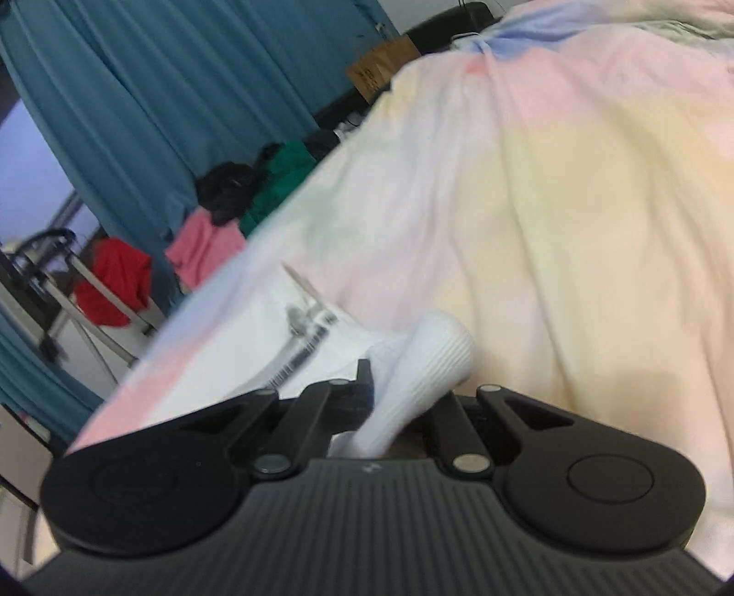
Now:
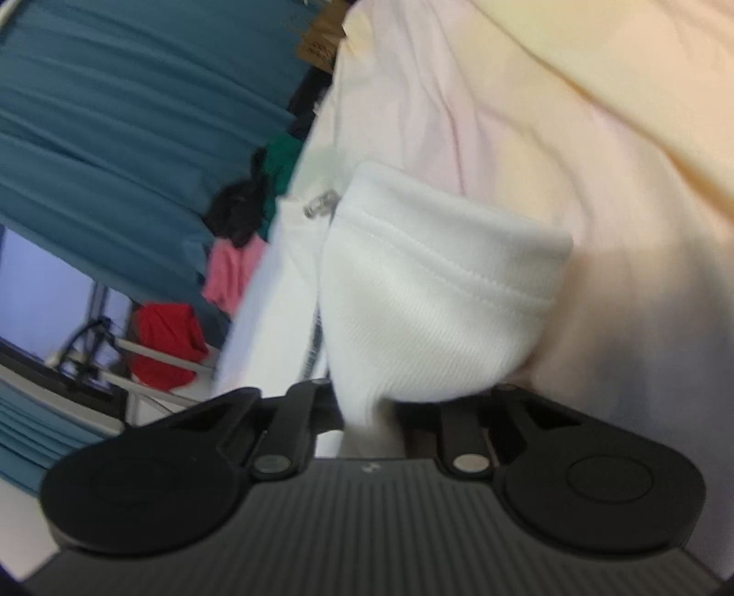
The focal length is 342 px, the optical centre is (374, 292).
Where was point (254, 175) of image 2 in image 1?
[257, 166]
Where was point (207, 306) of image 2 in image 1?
[164, 265]
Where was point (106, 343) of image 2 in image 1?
[62, 255]
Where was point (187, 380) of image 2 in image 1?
[120, 323]
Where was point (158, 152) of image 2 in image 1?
[185, 103]
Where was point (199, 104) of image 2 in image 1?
[241, 76]
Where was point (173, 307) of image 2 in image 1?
[134, 253]
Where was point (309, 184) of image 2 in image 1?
[293, 220]
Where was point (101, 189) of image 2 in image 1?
[121, 111]
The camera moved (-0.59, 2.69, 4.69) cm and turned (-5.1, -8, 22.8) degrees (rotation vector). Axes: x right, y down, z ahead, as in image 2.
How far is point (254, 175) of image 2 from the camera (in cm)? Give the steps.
In image 1: (257, 166)
Lens distortion: too large to triangulate
Estimated depth: about 106.5 cm
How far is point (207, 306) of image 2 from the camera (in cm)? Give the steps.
In image 1: (164, 265)
Lens distortion: too large to triangulate
Estimated depth: about 119.9 cm
